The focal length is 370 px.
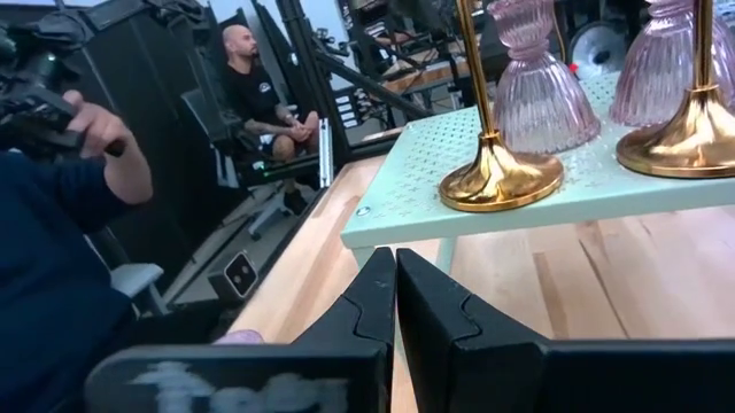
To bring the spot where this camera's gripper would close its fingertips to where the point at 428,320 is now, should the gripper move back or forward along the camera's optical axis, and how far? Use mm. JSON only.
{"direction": "back", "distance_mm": 36}

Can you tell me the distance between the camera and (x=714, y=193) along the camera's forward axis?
0.508 feet

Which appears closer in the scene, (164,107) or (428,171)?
(428,171)

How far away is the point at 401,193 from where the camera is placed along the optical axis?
0.795ft

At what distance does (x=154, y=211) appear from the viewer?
249.5cm

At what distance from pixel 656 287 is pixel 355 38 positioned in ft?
6.712

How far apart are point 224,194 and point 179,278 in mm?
921

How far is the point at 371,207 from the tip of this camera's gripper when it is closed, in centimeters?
13.1

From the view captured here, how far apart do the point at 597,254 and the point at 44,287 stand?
0.784 m

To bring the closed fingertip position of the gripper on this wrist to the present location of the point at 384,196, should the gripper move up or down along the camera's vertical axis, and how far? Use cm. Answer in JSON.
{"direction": "up", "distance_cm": 2.4}

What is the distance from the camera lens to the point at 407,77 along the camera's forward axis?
171.7 centimetres

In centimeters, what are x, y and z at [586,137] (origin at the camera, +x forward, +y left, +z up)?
(22.2, -13.2, 4.1)

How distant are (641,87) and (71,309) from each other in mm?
812

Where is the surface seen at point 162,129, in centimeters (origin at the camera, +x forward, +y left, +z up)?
(268.5, 146.0, 54.9)

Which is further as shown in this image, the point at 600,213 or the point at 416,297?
the point at 600,213

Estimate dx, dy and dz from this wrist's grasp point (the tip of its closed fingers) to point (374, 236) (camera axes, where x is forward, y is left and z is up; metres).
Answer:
(0.106, 0.005, 0.000)

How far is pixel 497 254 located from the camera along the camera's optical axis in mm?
373

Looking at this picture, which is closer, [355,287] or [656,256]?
[355,287]

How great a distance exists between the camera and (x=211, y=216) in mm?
3064

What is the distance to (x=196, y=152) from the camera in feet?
9.889

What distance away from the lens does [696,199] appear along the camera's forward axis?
158 millimetres

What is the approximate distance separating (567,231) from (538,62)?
0.209m

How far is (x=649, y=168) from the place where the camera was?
0.556 feet

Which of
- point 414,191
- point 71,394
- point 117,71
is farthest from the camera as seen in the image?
point 117,71

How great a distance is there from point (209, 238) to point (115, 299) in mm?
2422

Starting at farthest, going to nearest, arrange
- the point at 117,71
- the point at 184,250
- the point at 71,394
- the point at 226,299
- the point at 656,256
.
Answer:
the point at 184,250
the point at 117,71
the point at 71,394
the point at 226,299
the point at 656,256

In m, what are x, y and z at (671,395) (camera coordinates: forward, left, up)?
(0.036, -0.029, -0.018)
